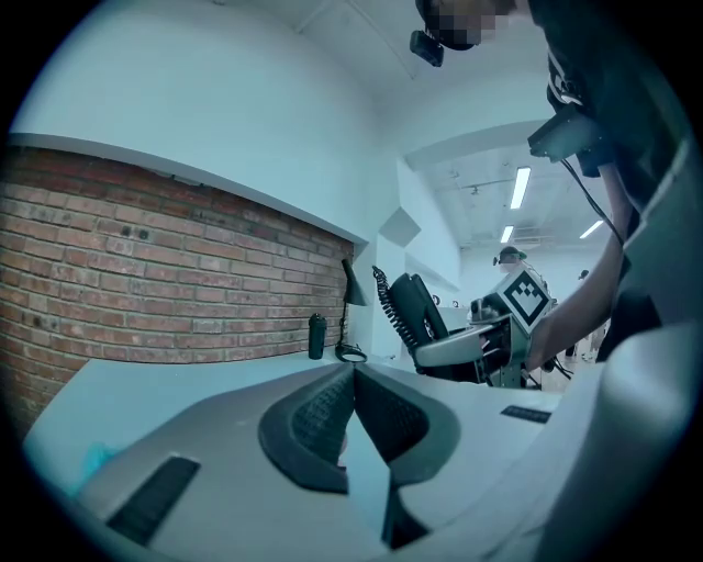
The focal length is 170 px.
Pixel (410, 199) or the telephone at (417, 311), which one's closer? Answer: The telephone at (417, 311).
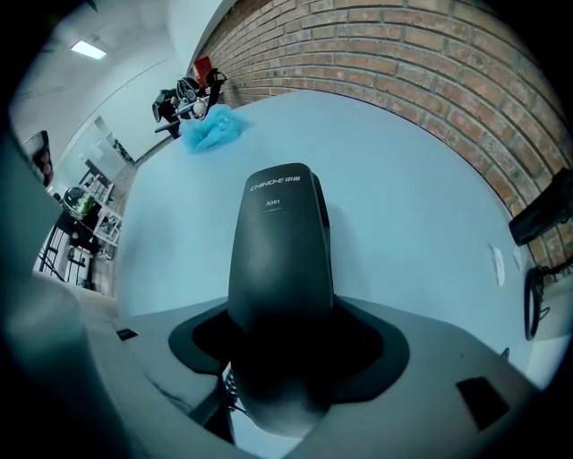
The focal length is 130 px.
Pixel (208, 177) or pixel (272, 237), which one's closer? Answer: Pixel (272, 237).
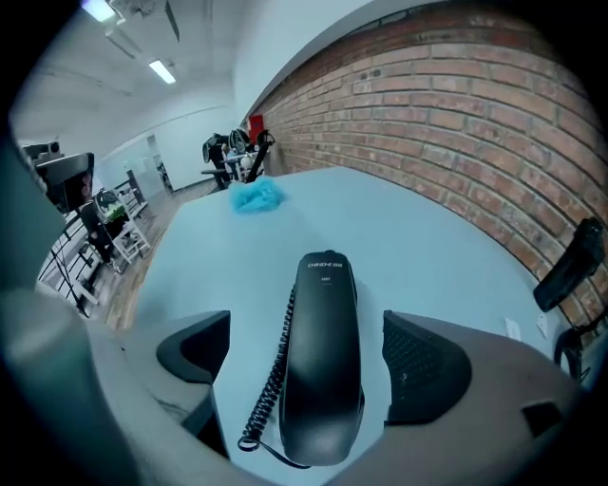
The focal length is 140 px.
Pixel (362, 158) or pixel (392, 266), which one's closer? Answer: Pixel (392, 266).
